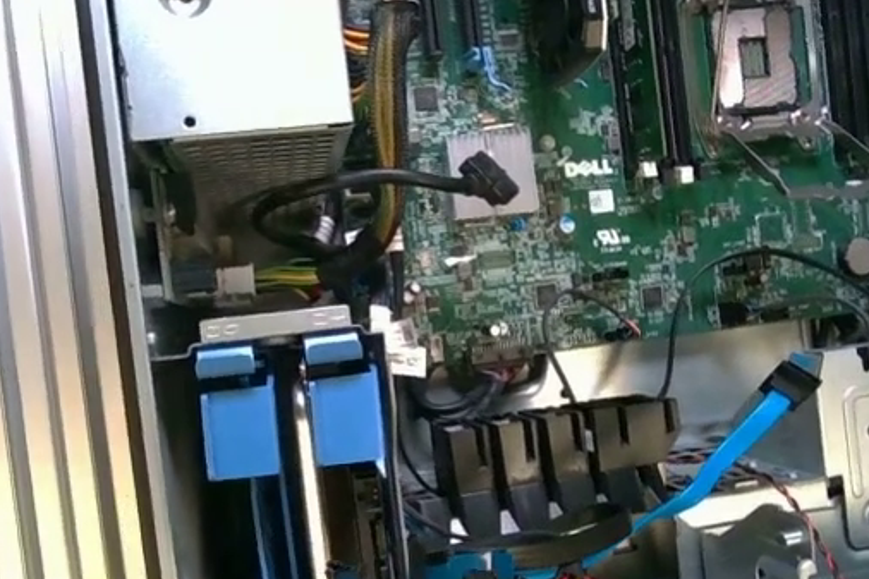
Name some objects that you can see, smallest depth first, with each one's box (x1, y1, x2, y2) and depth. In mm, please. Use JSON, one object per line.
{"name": "black power cable", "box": [251, 151, 519, 258], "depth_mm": 272}
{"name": "black power cable", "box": [405, 364, 505, 421], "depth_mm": 338}
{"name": "black RAM slot", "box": [610, 19, 637, 177], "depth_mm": 352}

